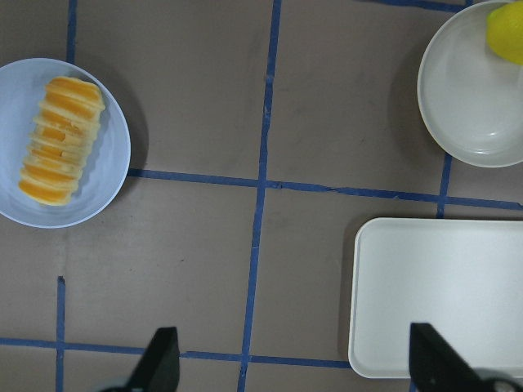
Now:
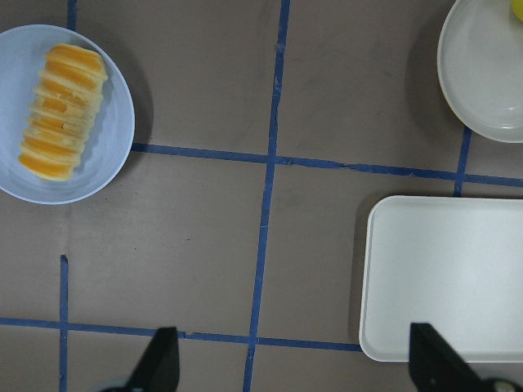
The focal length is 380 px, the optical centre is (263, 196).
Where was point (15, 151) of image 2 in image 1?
[15, 177]
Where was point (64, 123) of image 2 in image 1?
[62, 151]
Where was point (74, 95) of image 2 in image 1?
[73, 124]
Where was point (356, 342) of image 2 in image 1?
[346, 359]
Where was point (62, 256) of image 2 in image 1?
[59, 278]
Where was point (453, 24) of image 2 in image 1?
[432, 56]
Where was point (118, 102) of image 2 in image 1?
[115, 130]
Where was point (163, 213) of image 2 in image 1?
[157, 235]
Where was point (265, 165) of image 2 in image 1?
[256, 189]
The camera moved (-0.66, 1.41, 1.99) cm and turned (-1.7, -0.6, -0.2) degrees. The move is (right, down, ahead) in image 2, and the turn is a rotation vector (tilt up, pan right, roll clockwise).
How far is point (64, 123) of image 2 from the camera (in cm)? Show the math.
In image 1: (62, 151)
Lens distortion: small
Corrected for the turn = (62, 151) rotated by (1.7, 0.6, 0.2) degrees = (66, 139)
Disparity in y = 139 - 123 = 16 px
Pixels from centre = 139 - 196 = -57 px
Depth = (focal length · move down - pixels from centre · move ahead) / disparity = (380 · 1.41 - (-57) · 1.99) / 16 = (535.8 - (-113.43)) / 16 = 649.23 / 16 = 40.6 cm
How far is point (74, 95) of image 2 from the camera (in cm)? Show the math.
In image 1: (73, 124)
Lens distortion: small
Corrected for the turn = (73, 124) rotated by (1.7, 0.6, 0.2) degrees = (77, 112)
Disparity in y = 112 - 95 = 17 px
Pixels from centre = 112 - 196 = -84 px
Depth = (focal length · move down - pixels from centre · move ahead) / disparity = (380 · 1.41 - (-84) · 1.99) / 17 = (535.8 - (-167.16)) / 17 = 702.96 / 17 = 41.4 cm
